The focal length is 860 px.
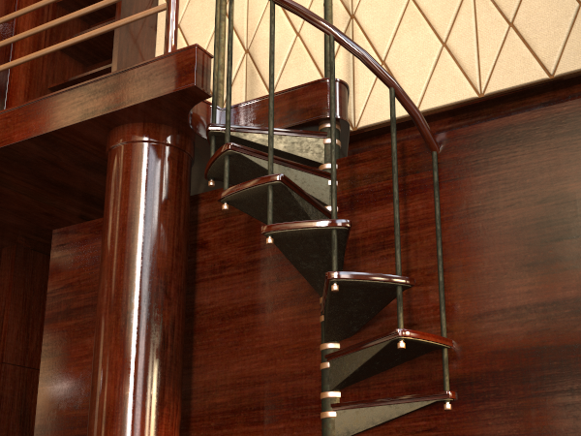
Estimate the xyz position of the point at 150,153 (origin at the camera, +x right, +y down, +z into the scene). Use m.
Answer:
(-0.50, -0.23, 3.20)

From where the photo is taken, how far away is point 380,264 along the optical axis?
2.93 metres

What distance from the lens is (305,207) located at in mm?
2868

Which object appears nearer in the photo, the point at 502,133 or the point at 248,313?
the point at 502,133

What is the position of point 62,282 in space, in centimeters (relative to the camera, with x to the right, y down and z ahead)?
(-97, 28, 376)

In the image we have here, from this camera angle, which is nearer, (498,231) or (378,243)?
(498,231)

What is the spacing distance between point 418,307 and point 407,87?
1317 mm

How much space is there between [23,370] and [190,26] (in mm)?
1960

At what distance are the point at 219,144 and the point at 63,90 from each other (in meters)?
0.62

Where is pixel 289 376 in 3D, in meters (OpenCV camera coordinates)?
(-0.01, 0.55, 2.99)

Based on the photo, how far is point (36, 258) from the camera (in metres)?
4.60

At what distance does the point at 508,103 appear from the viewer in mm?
3592

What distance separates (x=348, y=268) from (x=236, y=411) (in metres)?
0.65

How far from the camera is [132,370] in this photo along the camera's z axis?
291 centimetres

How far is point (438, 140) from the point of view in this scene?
2954 mm

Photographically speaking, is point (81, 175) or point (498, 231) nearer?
point (498, 231)

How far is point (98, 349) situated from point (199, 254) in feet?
1.91

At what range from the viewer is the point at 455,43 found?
3.71 m

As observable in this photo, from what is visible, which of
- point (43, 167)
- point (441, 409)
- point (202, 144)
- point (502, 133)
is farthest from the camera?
point (43, 167)

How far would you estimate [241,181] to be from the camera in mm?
3108

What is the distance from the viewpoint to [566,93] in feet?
11.3

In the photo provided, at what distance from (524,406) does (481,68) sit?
163 cm

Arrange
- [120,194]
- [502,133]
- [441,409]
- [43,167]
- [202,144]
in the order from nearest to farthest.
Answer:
[441,409]
[502,133]
[120,194]
[202,144]
[43,167]
